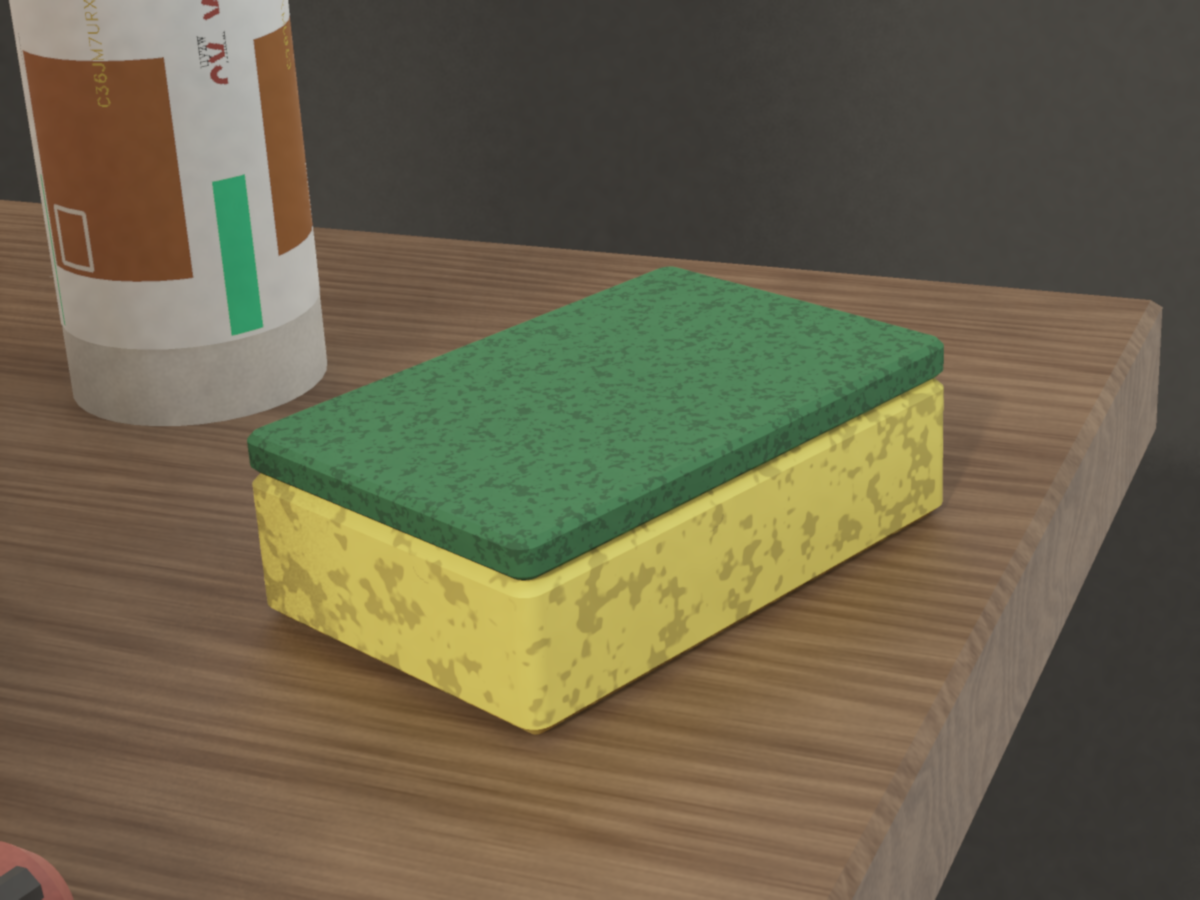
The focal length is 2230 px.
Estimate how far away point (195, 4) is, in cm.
37.7
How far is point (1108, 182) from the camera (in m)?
0.693
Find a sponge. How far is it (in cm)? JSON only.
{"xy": [597, 487], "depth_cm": 30.1}
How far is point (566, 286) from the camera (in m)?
0.463
